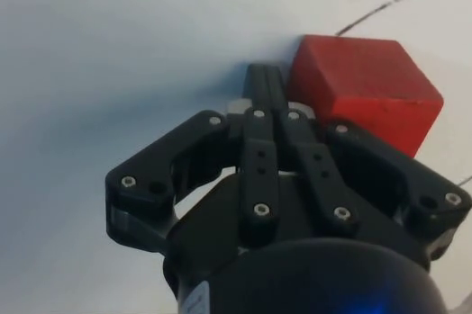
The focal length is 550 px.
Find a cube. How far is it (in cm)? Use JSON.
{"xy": [366, 90], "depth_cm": 22.4}
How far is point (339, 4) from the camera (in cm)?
25.0
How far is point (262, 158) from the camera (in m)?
0.164
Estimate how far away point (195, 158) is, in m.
0.187
